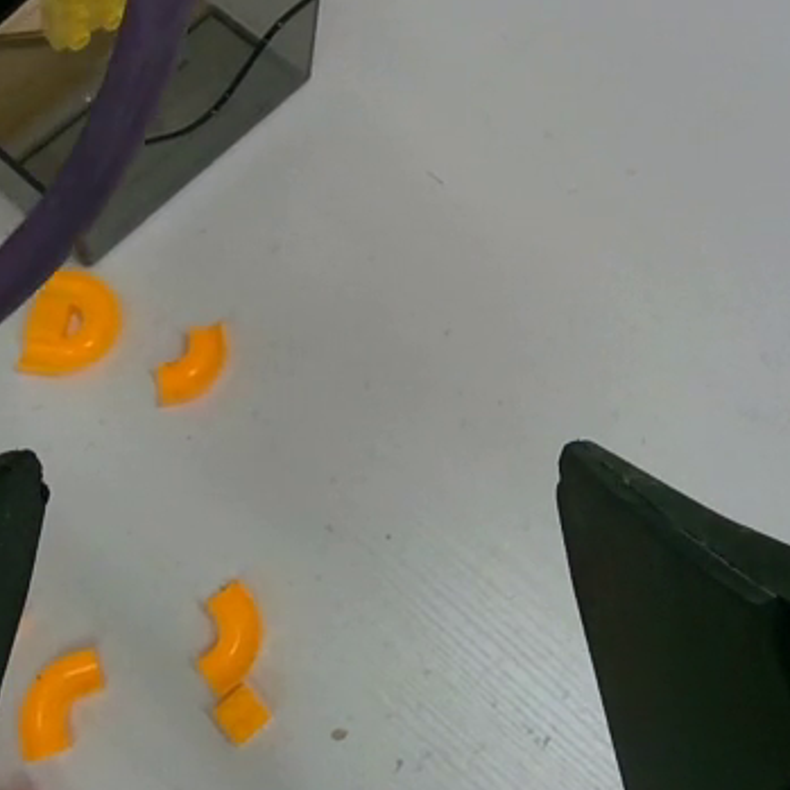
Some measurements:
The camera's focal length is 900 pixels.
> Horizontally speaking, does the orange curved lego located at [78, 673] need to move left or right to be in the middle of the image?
right
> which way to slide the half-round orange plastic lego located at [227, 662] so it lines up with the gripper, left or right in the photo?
right
